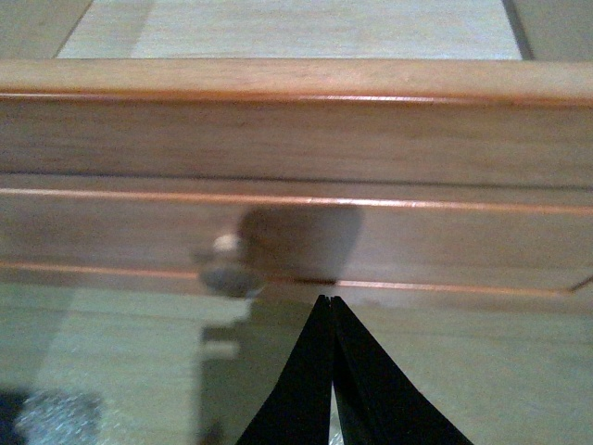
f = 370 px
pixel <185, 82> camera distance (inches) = 3
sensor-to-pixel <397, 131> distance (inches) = 3
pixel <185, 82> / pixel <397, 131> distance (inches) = 2
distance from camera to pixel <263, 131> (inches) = 3
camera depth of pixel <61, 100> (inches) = 3
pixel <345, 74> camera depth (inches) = 3
